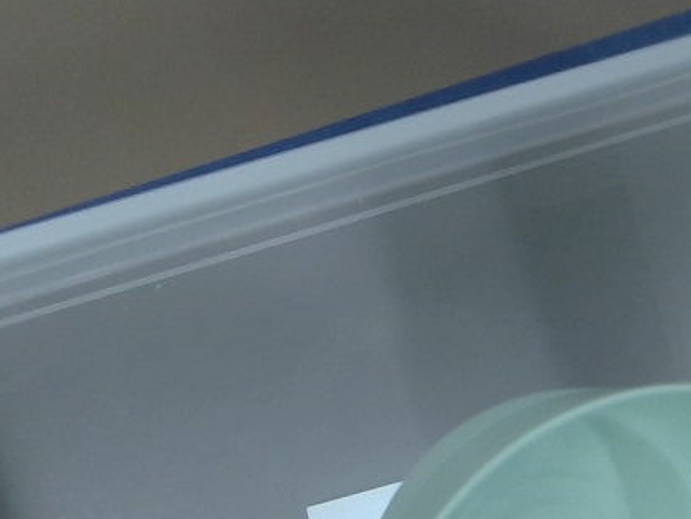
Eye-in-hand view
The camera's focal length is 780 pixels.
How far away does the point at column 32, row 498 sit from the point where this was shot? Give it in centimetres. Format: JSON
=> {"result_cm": 22.9}
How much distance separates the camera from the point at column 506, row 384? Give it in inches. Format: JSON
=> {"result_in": 9.8}
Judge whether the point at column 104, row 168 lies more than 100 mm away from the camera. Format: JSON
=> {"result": true}
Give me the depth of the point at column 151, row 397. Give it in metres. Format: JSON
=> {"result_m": 0.233}
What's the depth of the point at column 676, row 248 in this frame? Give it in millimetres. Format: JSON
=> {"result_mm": 255}
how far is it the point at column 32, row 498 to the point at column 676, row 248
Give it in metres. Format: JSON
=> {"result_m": 0.215}
